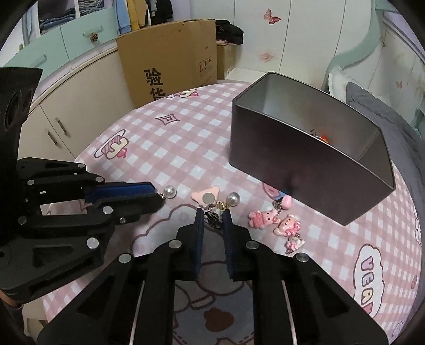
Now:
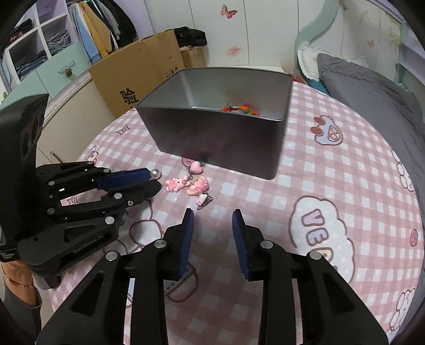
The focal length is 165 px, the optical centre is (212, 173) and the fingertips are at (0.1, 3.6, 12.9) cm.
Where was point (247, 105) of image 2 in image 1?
[326, 137]
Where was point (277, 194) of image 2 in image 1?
[349, 241]
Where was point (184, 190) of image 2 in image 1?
[271, 228]
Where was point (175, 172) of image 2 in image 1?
[256, 201]
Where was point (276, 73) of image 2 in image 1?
[361, 115]
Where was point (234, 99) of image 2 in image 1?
[310, 124]
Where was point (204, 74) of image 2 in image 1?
[287, 84]
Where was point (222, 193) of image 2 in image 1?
[310, 236]
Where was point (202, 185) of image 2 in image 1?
[296, 226]
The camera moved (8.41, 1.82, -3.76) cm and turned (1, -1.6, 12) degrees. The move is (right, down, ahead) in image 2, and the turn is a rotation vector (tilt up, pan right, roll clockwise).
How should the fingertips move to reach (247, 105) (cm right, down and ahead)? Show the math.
Match in image 1: (326, 137)
Lens distortion: too large to triangulate
Estimated depth ≈ 19.3 cm
Right of the camera ≈ 4.5 cm
Down from the camera ≈ -8.6 cm
From the fingertips = (right, down, depth) - fingertips = (4.5, -8.6, 19.3) - (0.1, 3.6, 12.9) = (4.4, -12.2, 6.4) cm
Would closing now pinch that exact spot? no
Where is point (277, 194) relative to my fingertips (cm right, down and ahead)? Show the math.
Match in image 1: (349, 241)
Lens distortion: too large to triangulate
Estimated depth ≈ 13.5 cm
Right of the camera ≈ 5.7 cm
Down from the camera ≈ 1.9 cm
From the fingertips = (right, down, depth) - fingertips = (5.7, 1.9, 13.5) - (0.1, 3.6, 12.9) = (5.6, -1.7, 0.6) cm
Would closing now pinch that exact spot? no
